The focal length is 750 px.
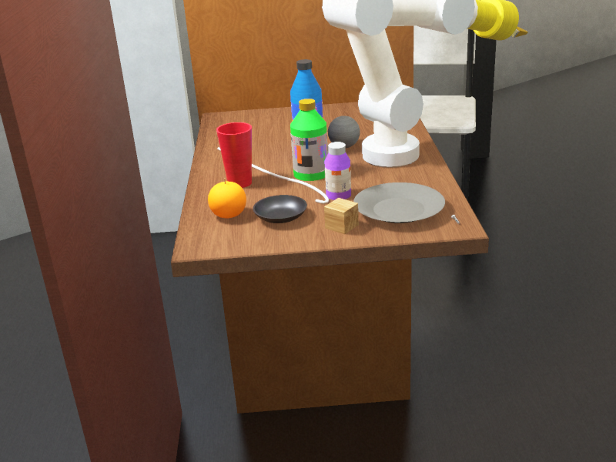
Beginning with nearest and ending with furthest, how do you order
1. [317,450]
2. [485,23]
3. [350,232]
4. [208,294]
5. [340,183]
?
1. [350,232]
2. [340,183]
3. [485,23]
4. [317,450]
5. [208,294]

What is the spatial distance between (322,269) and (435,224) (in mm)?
826

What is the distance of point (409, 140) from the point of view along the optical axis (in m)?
1.479

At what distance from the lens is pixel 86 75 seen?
1.442m

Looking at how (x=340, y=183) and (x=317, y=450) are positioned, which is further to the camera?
(x=317, y=450)

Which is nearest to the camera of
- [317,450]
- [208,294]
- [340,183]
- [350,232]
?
[350,232]

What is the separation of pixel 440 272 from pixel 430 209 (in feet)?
5.507

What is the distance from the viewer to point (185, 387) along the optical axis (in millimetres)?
2373

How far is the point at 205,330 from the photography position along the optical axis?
2.644m

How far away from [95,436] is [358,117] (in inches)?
35.11

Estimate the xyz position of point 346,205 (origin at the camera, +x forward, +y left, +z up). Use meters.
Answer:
(1.223, -0.062, 0.041)

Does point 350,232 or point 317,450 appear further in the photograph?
point 317,450

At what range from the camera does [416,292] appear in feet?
9.127

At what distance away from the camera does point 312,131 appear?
137.2 cm

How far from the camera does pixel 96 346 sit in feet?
4.480

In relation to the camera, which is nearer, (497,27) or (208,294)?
(497,27)

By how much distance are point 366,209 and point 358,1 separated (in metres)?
0.350

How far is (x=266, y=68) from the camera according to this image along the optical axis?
176.9 centimetres

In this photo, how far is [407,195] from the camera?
1321mm

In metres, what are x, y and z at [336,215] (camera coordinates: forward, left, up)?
(1.214, -0.047, 0.026)

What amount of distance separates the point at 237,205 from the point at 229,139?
151 millimetres

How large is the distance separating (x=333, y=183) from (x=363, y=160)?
7.49 inches

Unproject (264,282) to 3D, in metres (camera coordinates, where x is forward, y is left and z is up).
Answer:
(2.044, 0.119, -0.142)
